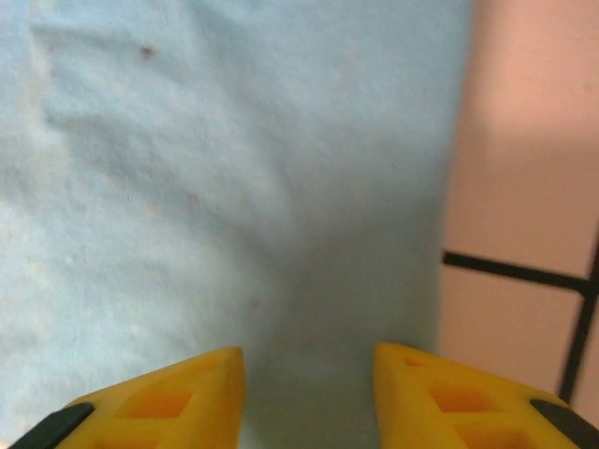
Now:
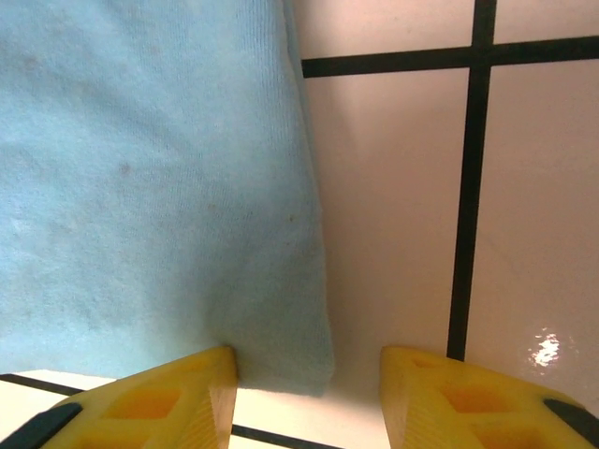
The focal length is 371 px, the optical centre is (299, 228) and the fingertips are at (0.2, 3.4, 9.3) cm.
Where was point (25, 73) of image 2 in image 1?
[186, 206]
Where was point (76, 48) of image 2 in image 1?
[235, 195]
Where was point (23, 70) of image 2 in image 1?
[185, 204]
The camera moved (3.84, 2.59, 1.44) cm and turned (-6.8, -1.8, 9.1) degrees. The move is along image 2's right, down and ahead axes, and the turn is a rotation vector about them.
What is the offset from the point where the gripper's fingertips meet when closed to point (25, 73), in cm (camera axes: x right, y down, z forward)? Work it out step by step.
Same point in image 1: (186, 206)
Lens distortion: small
Without the rotation = (186, 206) rotated by (6.8, 1.8, -9.1) degrees = (192, 179)
Disparity in x = 192 - 25 = 167 px
Pixels from centre = 192 - 299 = -107 px
Depth = (focal length × move right - pixels from centre × move ahead) / disparity = (371 × 3.84 - (-107) × 1.44) / 167 = (1424.64 - (-154.08)) / 167 = 1578.72 / 167 = 9.5 cm
Right of the camera = (x - centre x) × depth / focal length = (25 - 299) × 9.5 / 371 = -7.0 cm
Down from the camera = (y - centre y) × depth / focal length = (73 - 228) × 9.5 / 371 = -4.0 cm
From the fingertips = (right, down, depth) - fingertips = (-7.0, -4.0, 9.5) - (0.2, 3.4, 9.3) = (-7.2, -7.4, 0.2) cm
Is that point where the fingertips would close? no
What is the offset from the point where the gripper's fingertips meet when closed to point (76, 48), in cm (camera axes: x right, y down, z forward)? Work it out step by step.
Same point in image 1: (235, 195)
Lens distortion: small
Without the rotation = (235, 195) rotated by (6.8, 1.8, -9.1) degrees = (238, 160)
Disparity in x = 238 - 76 = 162 px
Pixels from centre = 238 - 299 = -61 px
Depth = (focal length × move right - pixels from centre × move ahead) / disparity = (371 × 3.84 - (-61) × 1.44) / 162 = (1424.64 - (-87.84)) / 162 = 1512.48 / 162 = 9.3 cm
Right of the camera = (x - centre x) × depth / focal length = (76 - 299) × 9.3 / 371 = -5.6 cm
Down from the camera = (y - centre y) × depth / focal length = (48 - 228) × 9.3 / 371 = -4.5 cm
From the fingertips = (right, down, depth) - fingertips = (-5.6, -4.5, 9.3) - (0.2, 3.4, 9.3) = (-5.8, -7.9, 0.0) cm
Is that point where the fingertips would close? no
